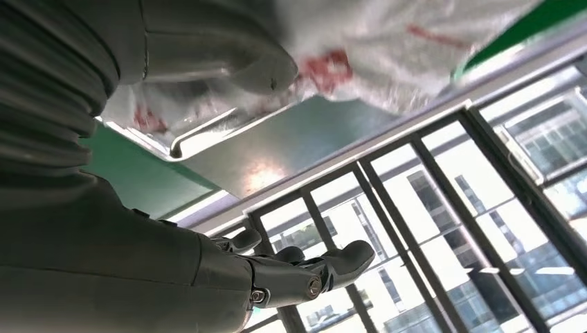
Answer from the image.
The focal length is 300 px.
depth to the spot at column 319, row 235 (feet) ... 8
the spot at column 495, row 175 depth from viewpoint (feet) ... 8
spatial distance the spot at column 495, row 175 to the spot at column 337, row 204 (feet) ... 4
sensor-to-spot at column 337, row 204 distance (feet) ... 9
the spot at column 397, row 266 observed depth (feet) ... 8
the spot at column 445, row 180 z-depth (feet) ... 8
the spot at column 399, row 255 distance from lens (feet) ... 8
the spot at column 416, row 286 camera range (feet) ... 8
